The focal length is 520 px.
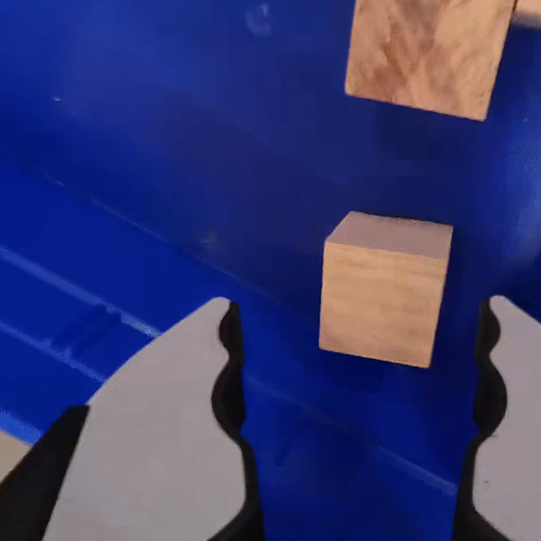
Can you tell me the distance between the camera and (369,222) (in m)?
0.180

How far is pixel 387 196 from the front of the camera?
0.621ft

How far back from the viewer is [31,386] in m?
0.155

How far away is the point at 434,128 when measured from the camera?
0.577 feet

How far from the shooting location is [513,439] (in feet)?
0.243

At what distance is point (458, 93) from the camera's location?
0.135 m

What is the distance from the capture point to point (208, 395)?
0.094 m

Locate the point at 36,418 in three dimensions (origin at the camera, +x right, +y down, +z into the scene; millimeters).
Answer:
(-60, 41, 146)

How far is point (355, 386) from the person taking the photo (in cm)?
19.4

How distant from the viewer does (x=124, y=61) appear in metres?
0.210

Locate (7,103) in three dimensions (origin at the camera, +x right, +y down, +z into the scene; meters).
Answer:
(-0.097, -0.061, 0.234)
